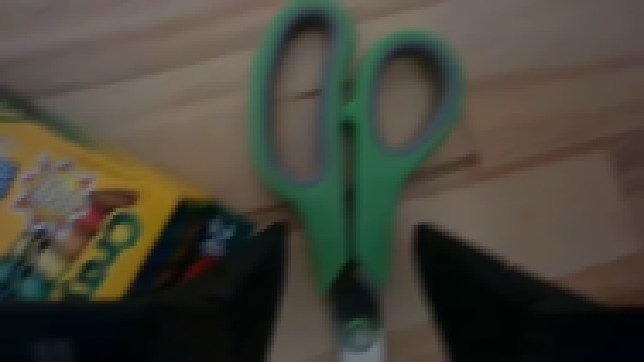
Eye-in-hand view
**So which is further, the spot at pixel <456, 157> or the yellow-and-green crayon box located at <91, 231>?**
The spot at pixel <456, 157>

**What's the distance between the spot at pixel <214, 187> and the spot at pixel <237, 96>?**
34 mm

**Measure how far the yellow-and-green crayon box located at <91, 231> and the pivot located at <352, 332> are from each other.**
84 mm

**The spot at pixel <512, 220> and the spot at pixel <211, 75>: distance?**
122 mm

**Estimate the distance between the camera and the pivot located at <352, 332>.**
109 mm

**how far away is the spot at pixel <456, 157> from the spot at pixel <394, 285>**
52 mm

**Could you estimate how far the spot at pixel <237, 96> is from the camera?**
117 mm

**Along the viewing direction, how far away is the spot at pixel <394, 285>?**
117 mm

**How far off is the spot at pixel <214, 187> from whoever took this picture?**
114 mm

